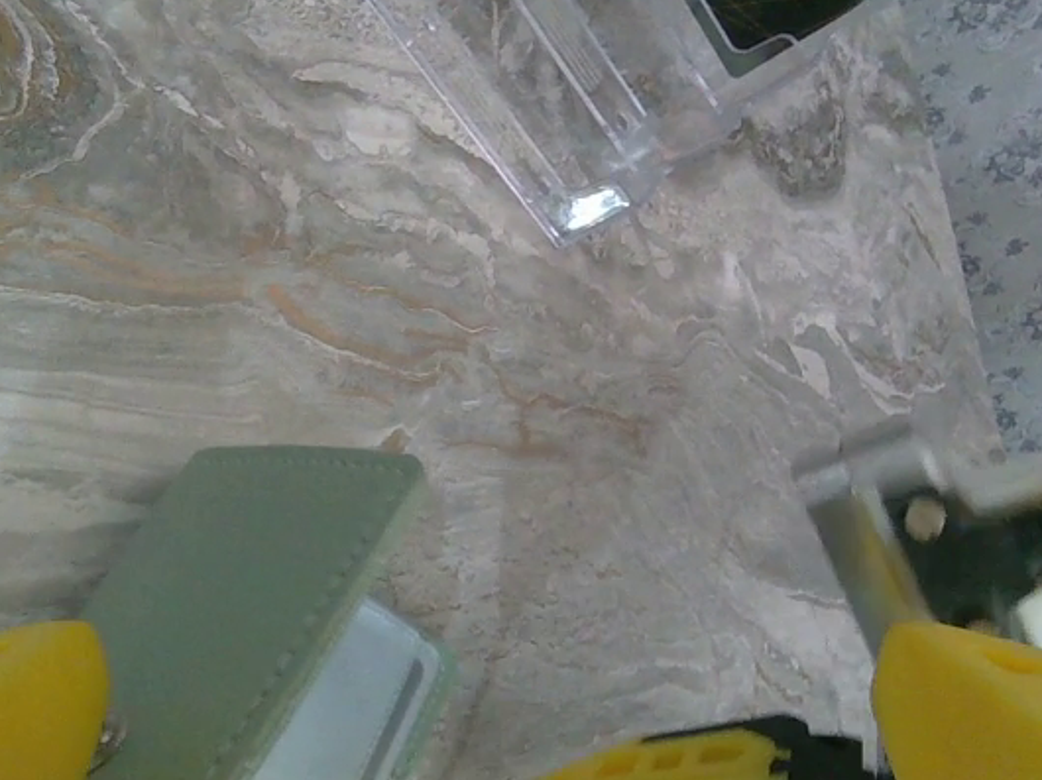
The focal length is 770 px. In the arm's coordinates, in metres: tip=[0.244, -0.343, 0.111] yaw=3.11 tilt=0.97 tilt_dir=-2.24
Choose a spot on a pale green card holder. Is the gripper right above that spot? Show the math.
Pale green card holder: at (225, 602)
Going straight down, the gripper lands at: (196, 634)
Error right in the image ≈ -0.013 m (measured in the arm's xy plane; from this camera angle, the point appears right of the landing spot)
Error up in the image ≈ 0.008 m
Image right, in the arm's axes = (cos(yaw), sin(yaw)) = (cos(3.11), sin(3.11)) = (-1.000, 0.032)
Image up, in the arm's axes = (-sin(yaw), cos(yaw)) = (-0.032, -1.000)
Move = error right × image right + error up × image up = -0.013 × (-1.000, 0.032) + 0.008 × (-0.032, -1.000) = (0.013, -0.008) m
Goal = tip + move = (0.244, -0.343) + (0.013, -0.008) = (0.257, -0.351) m
Length of the move = √(0.013² + (-0.008)²) = 0.015 m
Lined up (within 0.02 m)? 0.015 < 0.02, so yes
